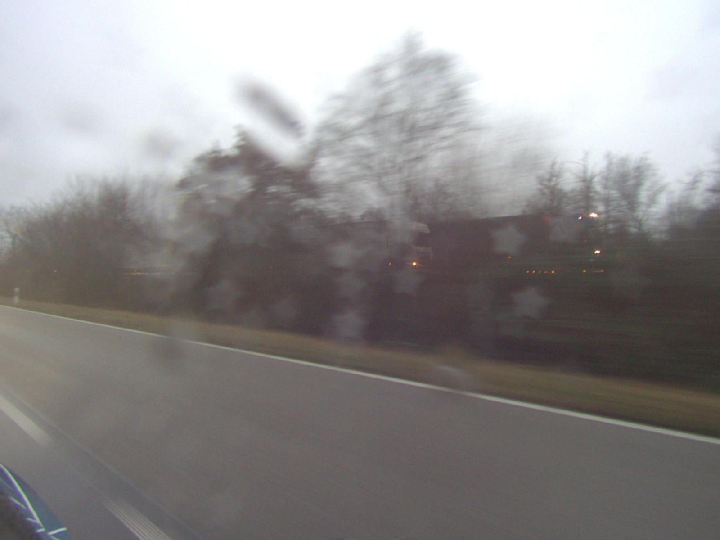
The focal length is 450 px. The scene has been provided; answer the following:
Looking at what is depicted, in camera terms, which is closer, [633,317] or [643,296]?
[633,317]

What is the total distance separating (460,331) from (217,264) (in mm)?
13030

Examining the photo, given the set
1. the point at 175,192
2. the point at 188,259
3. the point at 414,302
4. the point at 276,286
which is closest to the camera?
the point at 414,302

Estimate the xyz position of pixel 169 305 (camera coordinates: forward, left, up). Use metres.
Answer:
(22.26, 9.26, -1.68)

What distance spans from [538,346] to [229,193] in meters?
19.4

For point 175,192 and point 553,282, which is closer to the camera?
point 553,282

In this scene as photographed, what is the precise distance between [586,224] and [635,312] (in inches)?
135

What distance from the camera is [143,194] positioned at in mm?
30512

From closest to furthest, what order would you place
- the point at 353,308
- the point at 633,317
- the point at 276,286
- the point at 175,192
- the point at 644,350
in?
the point at 644,350
the point at 633,317
the point at 353,308
the point at 276,286
the point at 175,192

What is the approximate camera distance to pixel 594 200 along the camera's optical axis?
403 inches

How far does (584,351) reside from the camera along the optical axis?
808cm

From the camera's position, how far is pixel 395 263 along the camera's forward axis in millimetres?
13216

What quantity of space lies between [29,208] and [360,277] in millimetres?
47016

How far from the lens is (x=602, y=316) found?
8.12 m

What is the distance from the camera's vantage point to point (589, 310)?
26.7 feet

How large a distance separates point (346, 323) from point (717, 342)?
9.95 m

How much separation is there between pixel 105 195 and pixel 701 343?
30684 millimetres

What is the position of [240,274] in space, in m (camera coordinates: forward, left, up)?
(17.63, 4.60, -0.18)

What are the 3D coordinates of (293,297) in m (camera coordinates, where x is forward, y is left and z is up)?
(15.11, 2.22, -0.88)

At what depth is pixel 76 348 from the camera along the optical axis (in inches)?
388

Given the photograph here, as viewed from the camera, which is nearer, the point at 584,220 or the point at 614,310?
the point at 614,310

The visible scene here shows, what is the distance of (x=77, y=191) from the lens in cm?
3302

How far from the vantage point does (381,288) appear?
13.6 meters
